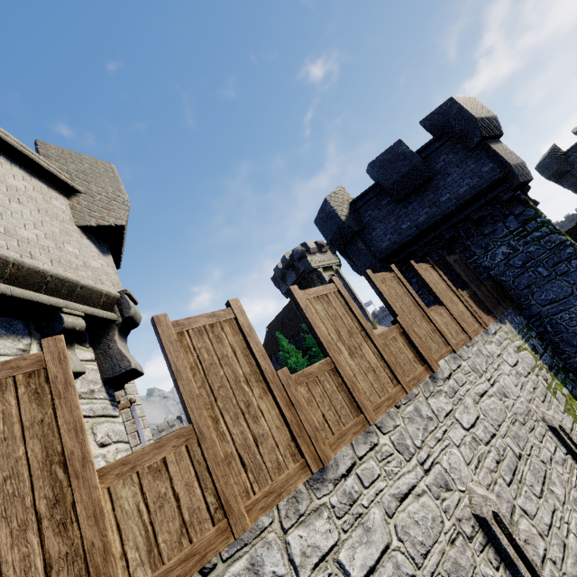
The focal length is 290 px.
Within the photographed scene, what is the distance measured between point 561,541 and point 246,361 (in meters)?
5.37

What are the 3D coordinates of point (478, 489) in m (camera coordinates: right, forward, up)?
(2.62, 3.98, -2.76)

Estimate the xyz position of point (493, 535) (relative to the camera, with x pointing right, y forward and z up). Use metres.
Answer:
(2.60, 3.65, -3.12)

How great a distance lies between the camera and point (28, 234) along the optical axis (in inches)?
149

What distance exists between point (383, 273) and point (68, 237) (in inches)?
227

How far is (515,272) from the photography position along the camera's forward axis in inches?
357

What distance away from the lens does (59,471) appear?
2.18m

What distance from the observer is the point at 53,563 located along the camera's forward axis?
1.92m

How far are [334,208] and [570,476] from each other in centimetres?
911

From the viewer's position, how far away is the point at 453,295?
7215mm

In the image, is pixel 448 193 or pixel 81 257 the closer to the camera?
pixel 81 257

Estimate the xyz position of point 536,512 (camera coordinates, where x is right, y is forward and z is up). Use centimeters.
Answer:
(373, 433, -336)

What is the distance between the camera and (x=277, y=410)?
3273 millimetres

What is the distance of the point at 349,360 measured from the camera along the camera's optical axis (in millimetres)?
4262

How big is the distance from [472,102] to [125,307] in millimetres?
12259

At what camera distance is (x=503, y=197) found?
9.18m

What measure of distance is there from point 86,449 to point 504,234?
453 inches

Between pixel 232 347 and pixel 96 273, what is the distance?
9.48 ft

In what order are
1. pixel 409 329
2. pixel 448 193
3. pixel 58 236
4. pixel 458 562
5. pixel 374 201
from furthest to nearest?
pixel 374 201, pixel 448 193, pixel 409 329, pixel 58 236, pixel 458 562

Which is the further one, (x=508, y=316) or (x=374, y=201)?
(x=374, y=201)

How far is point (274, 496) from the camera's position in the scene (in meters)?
2.75

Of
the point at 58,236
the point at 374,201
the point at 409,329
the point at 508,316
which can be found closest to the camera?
the point at 58,236

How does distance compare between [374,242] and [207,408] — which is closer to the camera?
[207,408]
